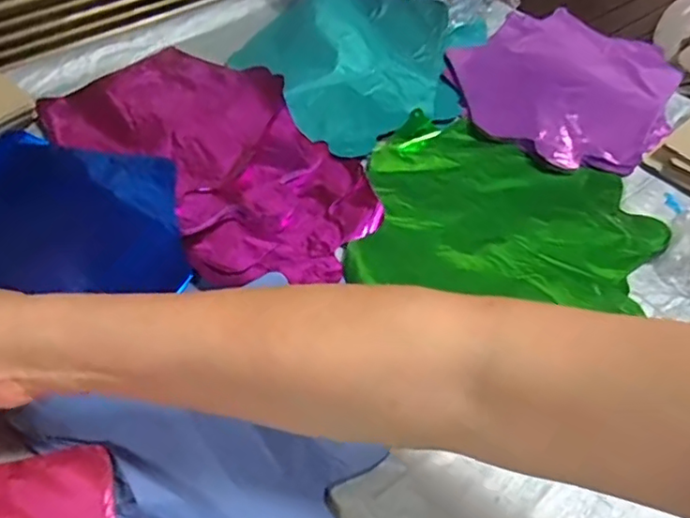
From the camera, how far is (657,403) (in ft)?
0.712

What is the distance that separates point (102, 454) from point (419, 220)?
0.987 feet

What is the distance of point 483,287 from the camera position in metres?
0.473

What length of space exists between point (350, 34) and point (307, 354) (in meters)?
0.471

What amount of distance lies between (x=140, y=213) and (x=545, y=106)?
1.340ft

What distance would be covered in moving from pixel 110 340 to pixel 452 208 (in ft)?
1.063

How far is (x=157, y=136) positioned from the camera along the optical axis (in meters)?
0.578

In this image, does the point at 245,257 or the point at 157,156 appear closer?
the point at 245,257

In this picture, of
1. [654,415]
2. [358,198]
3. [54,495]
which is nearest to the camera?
[654,415]

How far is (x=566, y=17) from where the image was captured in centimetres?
69.1

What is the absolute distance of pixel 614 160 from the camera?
1.866 ft

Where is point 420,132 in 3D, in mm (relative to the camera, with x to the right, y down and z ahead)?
(74, -124, 591)

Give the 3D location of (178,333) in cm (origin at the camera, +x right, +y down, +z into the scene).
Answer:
(-7.9, 3.6, 28.7)

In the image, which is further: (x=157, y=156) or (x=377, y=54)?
(x=377, y=54)

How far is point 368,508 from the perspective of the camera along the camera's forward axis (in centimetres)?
36.2

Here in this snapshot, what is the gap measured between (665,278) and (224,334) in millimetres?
374

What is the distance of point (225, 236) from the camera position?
49.7 cm

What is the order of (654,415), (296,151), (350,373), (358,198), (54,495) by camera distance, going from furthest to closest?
(296,151) → (358,198) → (54,495) → (350,373) → (654,415)

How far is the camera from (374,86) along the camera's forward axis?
2.055 ft

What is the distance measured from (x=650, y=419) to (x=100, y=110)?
572mm

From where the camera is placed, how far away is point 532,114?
0.595m

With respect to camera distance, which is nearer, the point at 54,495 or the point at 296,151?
the point at 54,495

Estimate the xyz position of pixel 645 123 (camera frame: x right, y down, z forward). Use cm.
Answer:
(30.5, -13.8, 61.1)
